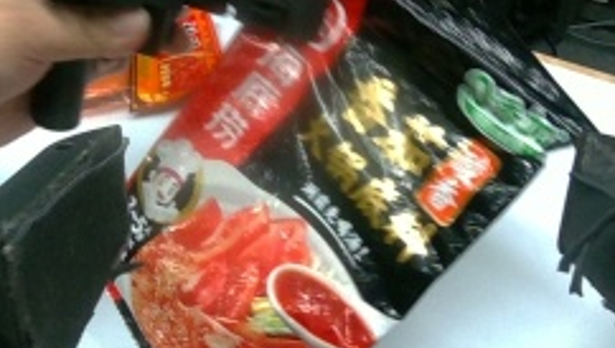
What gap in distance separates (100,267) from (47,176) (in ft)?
0.058

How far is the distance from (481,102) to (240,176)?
102 millimetres

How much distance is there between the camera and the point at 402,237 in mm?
206

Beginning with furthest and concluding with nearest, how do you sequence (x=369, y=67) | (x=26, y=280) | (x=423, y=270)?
(x=369, y=67)
(x=423, y=270)
(x=26, y=280)

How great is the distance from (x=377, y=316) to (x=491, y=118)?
0.277 ft

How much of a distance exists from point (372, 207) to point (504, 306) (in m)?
0.132

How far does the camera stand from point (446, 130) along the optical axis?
21.2 cm

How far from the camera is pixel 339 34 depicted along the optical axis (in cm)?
23.5

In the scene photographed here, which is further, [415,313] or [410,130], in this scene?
[415,313]

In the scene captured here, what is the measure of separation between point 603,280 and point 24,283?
8.3 centimetres

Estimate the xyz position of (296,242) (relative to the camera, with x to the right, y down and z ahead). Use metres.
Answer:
(-0.005, 0.027, 0.219)

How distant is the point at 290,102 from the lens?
234mm

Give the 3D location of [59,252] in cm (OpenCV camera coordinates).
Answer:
(-3.4, 1.1, 7.4)

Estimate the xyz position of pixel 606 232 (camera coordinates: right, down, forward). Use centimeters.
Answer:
(4.5, 0.9, 8.6)

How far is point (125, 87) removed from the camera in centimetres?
47.7

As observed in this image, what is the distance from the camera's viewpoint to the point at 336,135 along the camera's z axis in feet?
0.731

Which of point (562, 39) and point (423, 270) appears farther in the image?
point (562, 39)

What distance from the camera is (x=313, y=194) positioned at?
0.727ft

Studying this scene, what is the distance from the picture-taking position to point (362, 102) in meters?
0.223

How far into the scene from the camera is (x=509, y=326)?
0.291 metres

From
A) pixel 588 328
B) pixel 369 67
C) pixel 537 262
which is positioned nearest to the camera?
pixel 369 67

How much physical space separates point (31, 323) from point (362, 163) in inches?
6.29

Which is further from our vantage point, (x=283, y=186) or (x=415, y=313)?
(x=415, y=313)
